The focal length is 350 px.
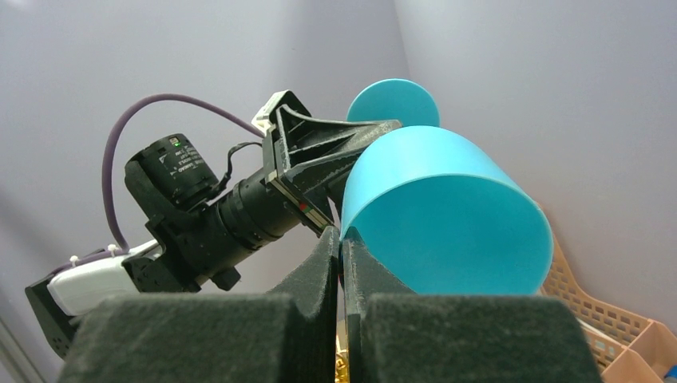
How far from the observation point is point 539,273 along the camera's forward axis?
0.14 meters

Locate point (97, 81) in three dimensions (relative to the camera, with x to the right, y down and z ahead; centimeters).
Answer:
(-48.6, -22.7, 67.3)

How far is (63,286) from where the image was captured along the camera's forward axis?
16.15 inches

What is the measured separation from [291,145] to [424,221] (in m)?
0.13

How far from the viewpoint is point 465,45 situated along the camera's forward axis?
28.34 inches

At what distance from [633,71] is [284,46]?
0.65 meters

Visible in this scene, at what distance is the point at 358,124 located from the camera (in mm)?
242

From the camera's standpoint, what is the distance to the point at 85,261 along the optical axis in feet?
1.39

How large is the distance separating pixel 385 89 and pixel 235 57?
0.61m

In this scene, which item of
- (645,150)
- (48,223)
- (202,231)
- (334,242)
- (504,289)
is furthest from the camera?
(48,223)

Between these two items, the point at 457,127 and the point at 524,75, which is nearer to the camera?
the point at 524,75

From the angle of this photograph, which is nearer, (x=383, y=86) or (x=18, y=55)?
(x=383, y=86)

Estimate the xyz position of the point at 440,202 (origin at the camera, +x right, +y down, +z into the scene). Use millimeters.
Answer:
(46, 2, 167)

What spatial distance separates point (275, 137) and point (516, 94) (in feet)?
1.80

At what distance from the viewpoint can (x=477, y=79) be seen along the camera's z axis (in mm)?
725

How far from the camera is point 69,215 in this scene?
0.69m

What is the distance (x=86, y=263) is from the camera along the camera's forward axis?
1.332 ft
